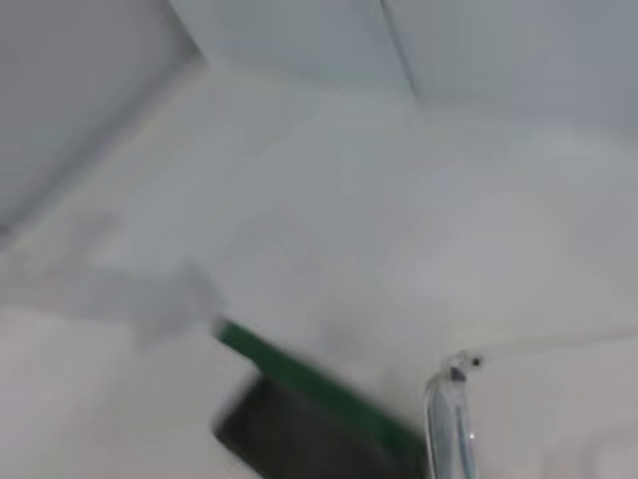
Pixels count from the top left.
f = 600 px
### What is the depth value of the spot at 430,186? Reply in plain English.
In this image, the depth of the spot at 430,186 is roughly 0.574 m.

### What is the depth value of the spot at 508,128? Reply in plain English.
In this image, the depth of the spot at 508,128 is roughly 0.575 m.

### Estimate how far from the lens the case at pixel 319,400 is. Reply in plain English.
Along the camera's viewing axis, the case at pixel 319,400 is 0.371 m out.

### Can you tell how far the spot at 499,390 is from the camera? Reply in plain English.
The spot at 499,390 is at a depth of 0.413 m.

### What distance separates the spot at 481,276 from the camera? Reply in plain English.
In this image, the depth of the spot at 481,276 is roughly 0.483 m.

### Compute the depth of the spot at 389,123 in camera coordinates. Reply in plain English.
Judging by eye, the spot at 389,123 is 0.664 m from the camera.

